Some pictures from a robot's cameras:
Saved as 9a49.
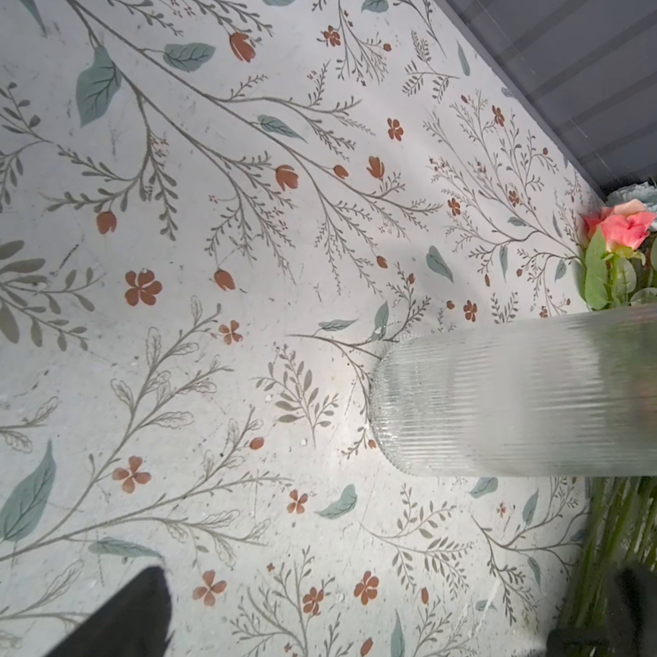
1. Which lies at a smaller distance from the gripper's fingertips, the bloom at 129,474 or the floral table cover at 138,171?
bloom
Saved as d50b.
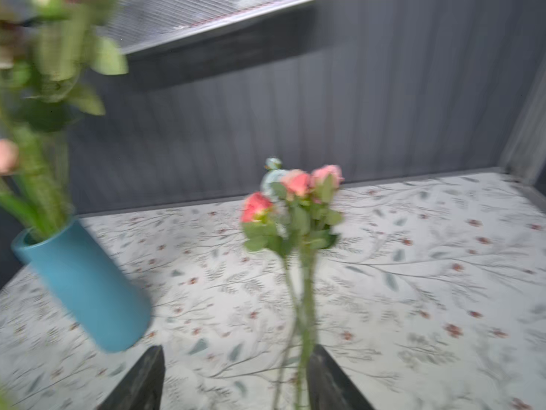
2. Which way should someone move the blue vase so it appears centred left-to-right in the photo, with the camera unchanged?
right
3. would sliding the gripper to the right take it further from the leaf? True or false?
True.
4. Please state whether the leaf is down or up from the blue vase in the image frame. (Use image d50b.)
up
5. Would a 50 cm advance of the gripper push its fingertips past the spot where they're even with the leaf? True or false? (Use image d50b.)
True.
